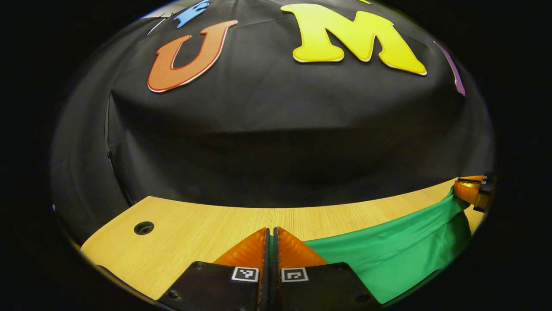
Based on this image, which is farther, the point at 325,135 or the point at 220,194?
the point at 220,194

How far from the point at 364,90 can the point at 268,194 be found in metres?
0.315

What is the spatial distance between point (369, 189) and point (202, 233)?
37.9 cm

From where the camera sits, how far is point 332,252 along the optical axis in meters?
0.124

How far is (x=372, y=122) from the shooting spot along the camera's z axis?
0.682 feet

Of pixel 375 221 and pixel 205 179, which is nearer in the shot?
pixel 375 221

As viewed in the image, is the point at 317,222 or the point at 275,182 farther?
the point at 275,182

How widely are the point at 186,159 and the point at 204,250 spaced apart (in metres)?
0.235

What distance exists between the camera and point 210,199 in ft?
1.055

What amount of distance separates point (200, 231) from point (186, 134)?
9.13 inches

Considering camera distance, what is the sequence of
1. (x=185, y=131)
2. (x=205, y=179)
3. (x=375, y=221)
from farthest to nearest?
(x=205, y=179), (x=185, y=131), (x=375, y=221)

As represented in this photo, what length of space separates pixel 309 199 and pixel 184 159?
0.317m

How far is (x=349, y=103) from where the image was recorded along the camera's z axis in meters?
0.206

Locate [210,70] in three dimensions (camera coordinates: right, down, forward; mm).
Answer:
(-137, -210, 214)

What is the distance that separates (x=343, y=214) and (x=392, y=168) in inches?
6.99

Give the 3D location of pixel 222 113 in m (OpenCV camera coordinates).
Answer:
(-0.101, -0.097, 0.238)

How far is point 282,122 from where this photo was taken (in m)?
0.235

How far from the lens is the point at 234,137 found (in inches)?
9.95

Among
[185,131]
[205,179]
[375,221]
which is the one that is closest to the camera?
[375,221]

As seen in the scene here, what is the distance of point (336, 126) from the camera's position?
225 millimetres

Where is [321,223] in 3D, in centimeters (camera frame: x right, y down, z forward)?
(8.2, 13.3, 21.2)

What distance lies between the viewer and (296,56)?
0.644ft

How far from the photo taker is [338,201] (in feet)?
0.941
